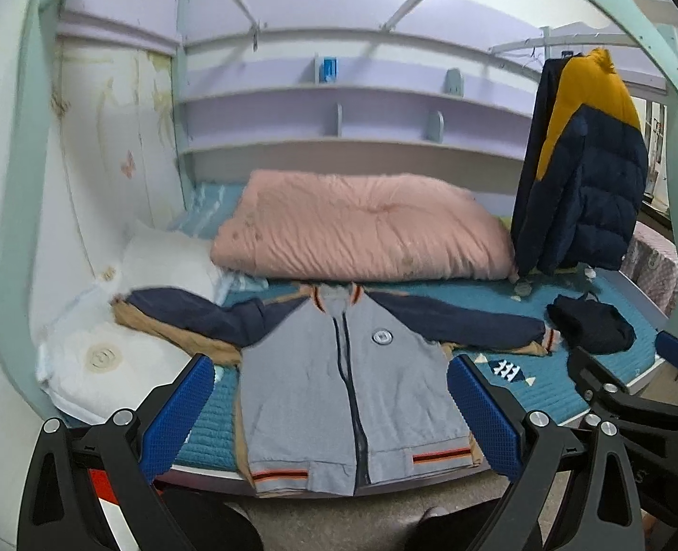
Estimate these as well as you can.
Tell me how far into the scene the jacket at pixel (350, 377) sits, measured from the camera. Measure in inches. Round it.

Approx. 23 in.

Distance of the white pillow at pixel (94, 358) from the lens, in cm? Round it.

Approx. 43 cm.

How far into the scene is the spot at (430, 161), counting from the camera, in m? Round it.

Approx. 1.30 m.

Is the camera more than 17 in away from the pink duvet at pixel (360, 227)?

Yes.

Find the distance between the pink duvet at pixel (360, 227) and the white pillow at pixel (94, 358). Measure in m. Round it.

Approx. 0.79 m.

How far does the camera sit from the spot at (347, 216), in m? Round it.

Approx. 0.89 m.

